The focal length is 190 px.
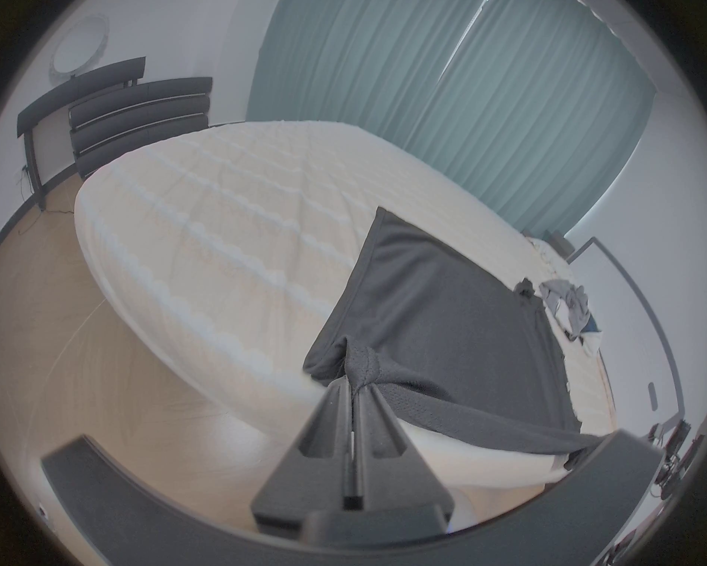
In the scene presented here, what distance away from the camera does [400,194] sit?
467 millimetres

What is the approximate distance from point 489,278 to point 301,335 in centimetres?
40.3

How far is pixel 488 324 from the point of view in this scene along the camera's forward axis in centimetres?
26.0

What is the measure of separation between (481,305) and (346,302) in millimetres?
233

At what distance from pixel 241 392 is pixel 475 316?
0.990 ft

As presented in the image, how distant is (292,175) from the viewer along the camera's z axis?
318 mm

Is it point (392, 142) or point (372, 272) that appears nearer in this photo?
point (372, 272)

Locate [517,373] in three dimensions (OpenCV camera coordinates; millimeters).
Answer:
(245, 134, 219)

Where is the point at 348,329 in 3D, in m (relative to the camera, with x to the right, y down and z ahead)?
(-0.005, 0.044, 0.178)

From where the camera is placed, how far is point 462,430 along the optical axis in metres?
0.142

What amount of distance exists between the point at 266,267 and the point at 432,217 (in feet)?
1.391

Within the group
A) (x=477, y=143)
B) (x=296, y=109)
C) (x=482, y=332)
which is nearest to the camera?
(x=482, y=332)

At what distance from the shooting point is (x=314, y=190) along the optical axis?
0.310 meters

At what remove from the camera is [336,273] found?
8.60 inches

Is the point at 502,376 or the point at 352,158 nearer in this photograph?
the point at 502,376

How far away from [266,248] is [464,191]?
50.37 inches

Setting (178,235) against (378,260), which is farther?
(378,260)

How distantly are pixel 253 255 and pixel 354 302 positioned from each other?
0.379ft

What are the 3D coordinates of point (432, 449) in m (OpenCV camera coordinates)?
(0.071, 0.147, 0.132)

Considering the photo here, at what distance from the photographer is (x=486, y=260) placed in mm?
446

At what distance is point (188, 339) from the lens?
5.11 inches

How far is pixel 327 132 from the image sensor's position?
0.657 meters

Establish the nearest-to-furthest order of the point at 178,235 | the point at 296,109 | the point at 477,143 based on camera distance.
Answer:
1. the point at 178,235
2. the point at 477,143
3. the point at 296,109
